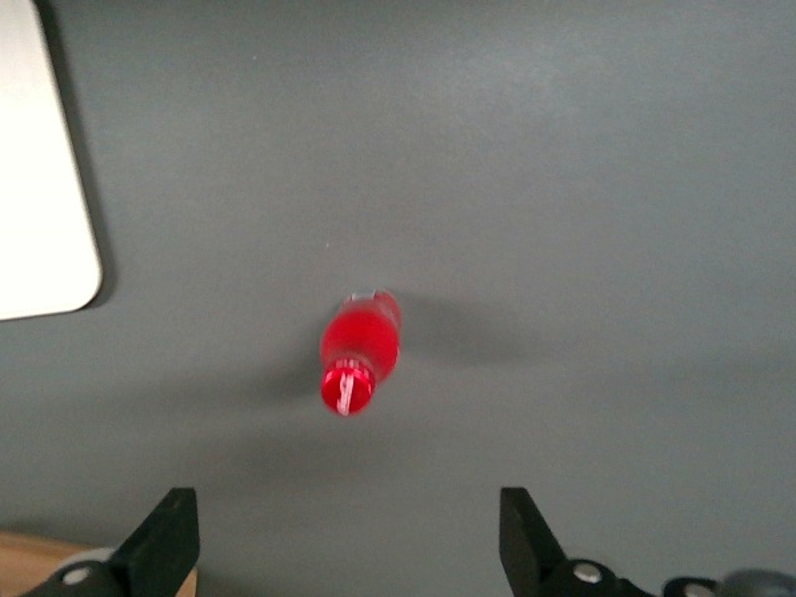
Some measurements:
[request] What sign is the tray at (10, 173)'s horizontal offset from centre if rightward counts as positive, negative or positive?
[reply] Negative.
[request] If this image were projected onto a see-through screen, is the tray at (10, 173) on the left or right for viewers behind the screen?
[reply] Right.
